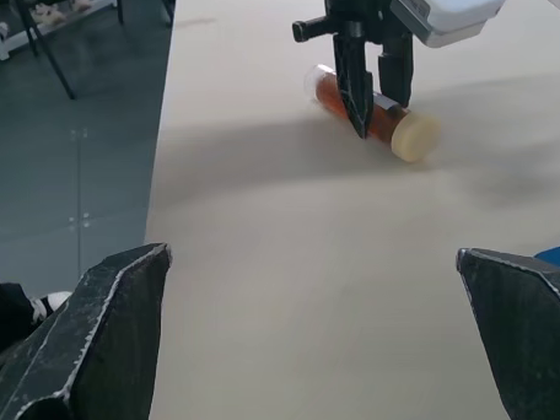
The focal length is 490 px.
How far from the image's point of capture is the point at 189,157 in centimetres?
35.2

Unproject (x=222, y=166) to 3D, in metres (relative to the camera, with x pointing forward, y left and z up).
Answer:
(0.341, 0.040, 0.031)

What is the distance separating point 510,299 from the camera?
0.267 feet

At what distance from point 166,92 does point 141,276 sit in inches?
14.47

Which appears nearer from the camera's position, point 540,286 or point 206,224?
point 540,286

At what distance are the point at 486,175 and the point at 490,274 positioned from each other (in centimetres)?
23.8

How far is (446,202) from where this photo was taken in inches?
11.53

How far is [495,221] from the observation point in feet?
0.908

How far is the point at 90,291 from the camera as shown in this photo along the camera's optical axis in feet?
0.233

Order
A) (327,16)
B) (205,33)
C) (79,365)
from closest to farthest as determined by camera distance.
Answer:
(79,365) → (327,16) → (205,33)

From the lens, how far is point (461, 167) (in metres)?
0.313

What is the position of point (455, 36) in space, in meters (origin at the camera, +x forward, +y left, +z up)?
(0.250, -0.091, 0.090)

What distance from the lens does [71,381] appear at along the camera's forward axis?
57 millimetres

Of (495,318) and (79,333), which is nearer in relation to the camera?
(79,333)

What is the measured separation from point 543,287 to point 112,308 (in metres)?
0.064

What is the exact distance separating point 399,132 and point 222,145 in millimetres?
129

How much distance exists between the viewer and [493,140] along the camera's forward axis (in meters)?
0.328

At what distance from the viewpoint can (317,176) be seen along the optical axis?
0.323 metres

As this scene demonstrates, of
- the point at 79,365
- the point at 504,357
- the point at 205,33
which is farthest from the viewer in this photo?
the point at 205,33

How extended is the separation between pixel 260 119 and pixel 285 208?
0.100 m

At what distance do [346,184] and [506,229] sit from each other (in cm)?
9.8

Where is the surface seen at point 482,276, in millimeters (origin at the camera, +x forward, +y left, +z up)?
(92, -38, -13)

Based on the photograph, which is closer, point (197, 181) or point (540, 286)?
point (540, 286)
